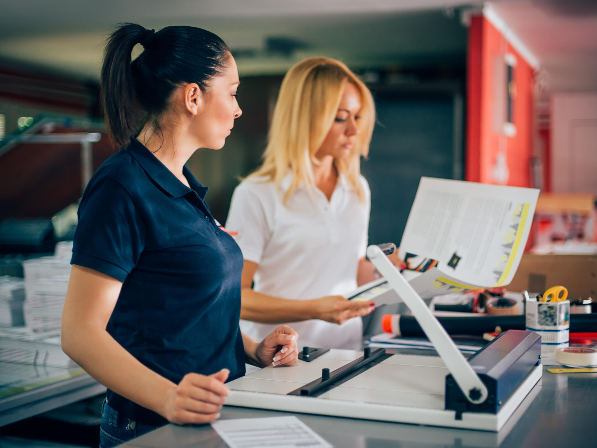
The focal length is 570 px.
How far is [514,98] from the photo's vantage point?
5676mm

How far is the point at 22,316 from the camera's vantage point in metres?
2.25

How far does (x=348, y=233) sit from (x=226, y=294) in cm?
91

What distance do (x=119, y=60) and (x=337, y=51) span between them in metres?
5.72

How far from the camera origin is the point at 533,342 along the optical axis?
114 centimetres

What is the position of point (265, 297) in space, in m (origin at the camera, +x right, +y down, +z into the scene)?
(-0.10, 0.22, 1.74)

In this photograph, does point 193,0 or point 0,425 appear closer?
point 0,425

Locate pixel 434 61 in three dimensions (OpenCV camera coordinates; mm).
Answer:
(1686, -2008, 7003)

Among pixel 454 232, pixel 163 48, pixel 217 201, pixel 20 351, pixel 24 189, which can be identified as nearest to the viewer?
pixel 163 48

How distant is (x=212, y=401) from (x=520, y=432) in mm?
460

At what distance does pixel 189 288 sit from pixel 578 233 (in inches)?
195

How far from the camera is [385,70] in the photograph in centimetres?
733

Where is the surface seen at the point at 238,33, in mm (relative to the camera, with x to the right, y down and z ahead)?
(-612, -1928, 5760)

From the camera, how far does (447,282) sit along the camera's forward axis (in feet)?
3.91

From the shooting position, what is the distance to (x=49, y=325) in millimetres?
2216

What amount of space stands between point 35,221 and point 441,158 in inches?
150

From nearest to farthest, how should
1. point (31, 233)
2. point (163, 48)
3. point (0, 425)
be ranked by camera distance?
point (163, 48)
point (0, 425)
point (31, 233)

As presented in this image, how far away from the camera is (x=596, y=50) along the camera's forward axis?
6377 millimetres

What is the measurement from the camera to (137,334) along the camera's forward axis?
3.38 feet

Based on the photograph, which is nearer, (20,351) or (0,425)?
(0,425)

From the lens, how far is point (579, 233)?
5.11 meters

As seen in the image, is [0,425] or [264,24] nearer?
[0,425]

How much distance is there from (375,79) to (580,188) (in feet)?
13.1
